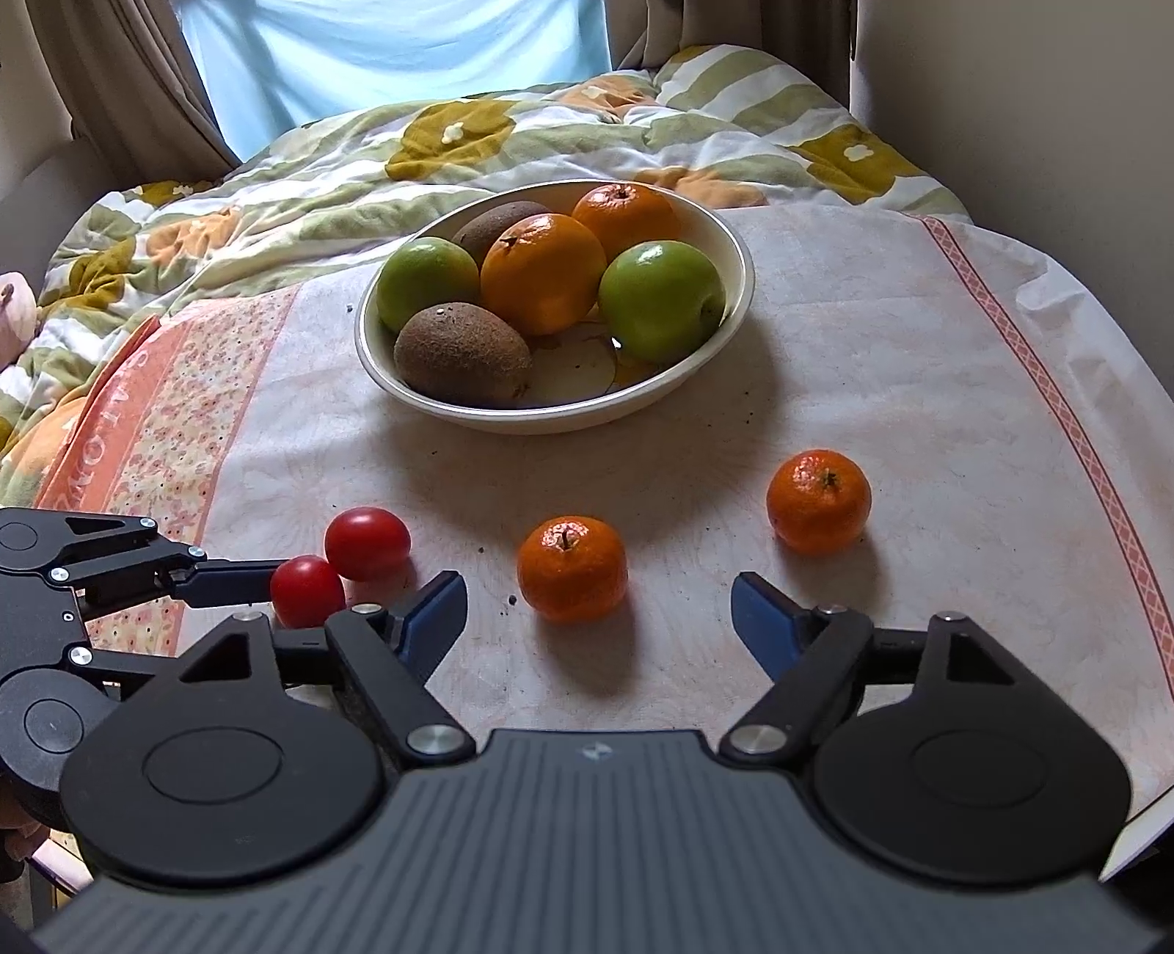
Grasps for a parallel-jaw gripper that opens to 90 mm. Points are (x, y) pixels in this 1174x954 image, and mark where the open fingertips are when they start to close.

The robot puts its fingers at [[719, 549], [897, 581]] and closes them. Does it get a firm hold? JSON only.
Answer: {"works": false, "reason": "slips"}

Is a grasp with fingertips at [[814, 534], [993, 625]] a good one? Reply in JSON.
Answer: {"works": false, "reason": "finger_hits_object"}

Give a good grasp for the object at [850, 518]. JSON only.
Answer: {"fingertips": [[741, 483], [883, 549]]}

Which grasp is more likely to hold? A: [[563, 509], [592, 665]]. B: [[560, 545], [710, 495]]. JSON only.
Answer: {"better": "A", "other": "finger_hits_object"}

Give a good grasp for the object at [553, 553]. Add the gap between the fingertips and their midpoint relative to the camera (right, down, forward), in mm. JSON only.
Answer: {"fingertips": [[496, 608], [656, 555]], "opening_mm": 59, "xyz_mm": [-6, 45, 185]}

